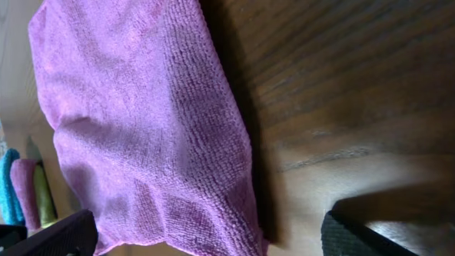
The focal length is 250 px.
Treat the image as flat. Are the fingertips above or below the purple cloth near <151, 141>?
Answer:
below
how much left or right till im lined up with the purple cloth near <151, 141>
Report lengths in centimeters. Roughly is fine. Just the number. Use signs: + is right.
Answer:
-3
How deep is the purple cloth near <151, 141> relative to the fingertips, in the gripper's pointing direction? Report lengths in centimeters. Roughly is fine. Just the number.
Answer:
6
